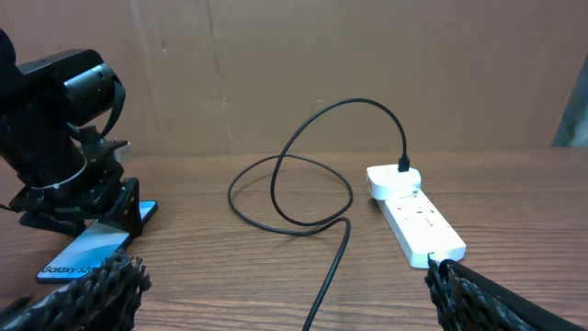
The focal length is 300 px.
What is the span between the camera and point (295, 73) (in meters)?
0.565

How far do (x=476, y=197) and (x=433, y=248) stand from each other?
181 millimetres

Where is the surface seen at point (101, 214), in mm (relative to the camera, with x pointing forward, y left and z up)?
(333, 213, -57)

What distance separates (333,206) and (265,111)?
0.257m

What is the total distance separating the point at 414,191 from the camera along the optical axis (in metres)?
0.406

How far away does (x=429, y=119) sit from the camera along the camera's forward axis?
58.5cm

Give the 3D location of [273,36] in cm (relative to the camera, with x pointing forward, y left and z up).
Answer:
(53.9, 3.2, 23.2)

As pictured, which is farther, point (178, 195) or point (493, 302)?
point (178, 195)

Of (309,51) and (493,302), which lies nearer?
(493,302)

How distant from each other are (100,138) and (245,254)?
24.8 cm

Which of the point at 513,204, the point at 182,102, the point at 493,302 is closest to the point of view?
the point at 493,302

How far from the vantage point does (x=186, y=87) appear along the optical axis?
592mm

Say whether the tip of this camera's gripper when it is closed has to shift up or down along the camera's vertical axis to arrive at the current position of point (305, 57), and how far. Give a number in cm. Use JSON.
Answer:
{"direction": "up", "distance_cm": 23.2}

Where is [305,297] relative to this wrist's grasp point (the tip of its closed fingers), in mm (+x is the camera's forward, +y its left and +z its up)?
(206, -15, -100)

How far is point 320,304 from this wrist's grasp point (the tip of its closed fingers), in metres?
0.224

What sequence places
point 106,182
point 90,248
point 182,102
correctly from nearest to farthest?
point 106,182 < point 90,248 < point 182,102

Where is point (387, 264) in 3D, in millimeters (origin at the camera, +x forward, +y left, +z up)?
(334, -108, -112)

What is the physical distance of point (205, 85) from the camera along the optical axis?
58.8cm

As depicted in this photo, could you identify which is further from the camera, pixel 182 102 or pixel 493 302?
pixel 182 102

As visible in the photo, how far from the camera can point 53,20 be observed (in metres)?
0.558

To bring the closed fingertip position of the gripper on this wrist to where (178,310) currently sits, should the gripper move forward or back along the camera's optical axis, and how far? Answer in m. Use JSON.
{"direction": "forward", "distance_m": 0.202}

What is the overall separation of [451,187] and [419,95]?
7.56 inches

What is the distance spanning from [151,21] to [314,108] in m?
0.343

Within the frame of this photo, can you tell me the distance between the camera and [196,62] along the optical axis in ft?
1.865

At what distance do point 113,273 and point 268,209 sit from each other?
0.373 meters

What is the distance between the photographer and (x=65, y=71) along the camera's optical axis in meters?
0.298

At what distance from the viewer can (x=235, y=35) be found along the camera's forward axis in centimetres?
54.3
